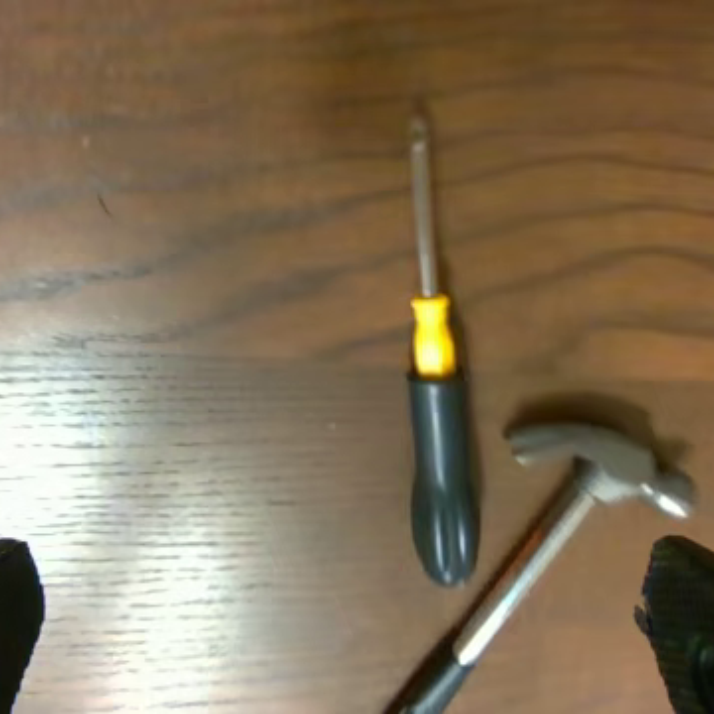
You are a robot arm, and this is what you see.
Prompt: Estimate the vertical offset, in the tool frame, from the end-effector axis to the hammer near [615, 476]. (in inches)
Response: The up/down move of the end effector in its own frame that lines it up with the hammer near [615, 476] is 2in down.

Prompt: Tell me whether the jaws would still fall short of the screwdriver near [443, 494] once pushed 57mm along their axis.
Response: Yes.

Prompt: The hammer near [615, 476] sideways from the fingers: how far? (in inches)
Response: Should be 4in to the right.

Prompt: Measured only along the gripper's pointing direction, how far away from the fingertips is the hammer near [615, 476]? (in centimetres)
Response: Approx. 10cm.

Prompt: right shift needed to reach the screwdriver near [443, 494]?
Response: Yes.

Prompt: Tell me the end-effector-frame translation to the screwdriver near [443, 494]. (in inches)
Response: The gripper should go 1in to the right, 2in down and 4in forward.

